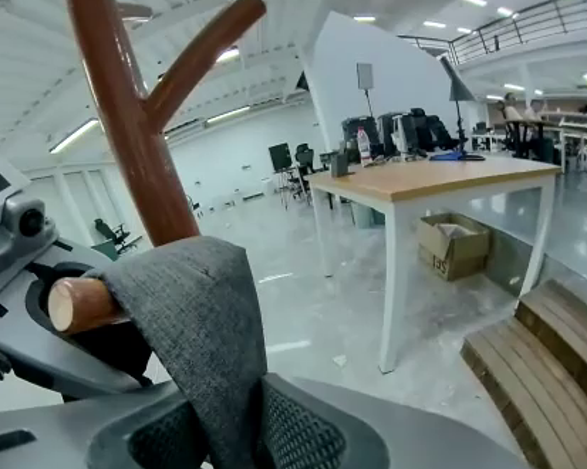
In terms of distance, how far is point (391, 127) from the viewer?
3.885 m

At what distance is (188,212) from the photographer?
12.1 cm

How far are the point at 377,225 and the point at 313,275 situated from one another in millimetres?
1153

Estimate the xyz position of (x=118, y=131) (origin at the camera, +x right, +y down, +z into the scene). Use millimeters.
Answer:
(-91, -63, 92)

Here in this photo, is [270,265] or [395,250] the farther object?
[270,265]

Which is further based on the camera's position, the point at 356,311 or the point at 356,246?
the point at 356,246

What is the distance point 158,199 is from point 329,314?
1316mm

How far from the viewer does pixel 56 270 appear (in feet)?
0.275

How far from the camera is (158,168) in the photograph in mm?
105

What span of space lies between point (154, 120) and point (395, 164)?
1.271 m

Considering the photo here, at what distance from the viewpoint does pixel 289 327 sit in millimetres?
1223

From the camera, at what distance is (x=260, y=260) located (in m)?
2.258

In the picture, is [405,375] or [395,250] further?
[405,375]

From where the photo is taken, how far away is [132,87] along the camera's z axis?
0.090 metres

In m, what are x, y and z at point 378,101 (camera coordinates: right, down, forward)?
(1.642, -2.457, 3.841)

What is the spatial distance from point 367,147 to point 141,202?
4.724ft

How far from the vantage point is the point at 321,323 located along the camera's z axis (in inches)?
47.93
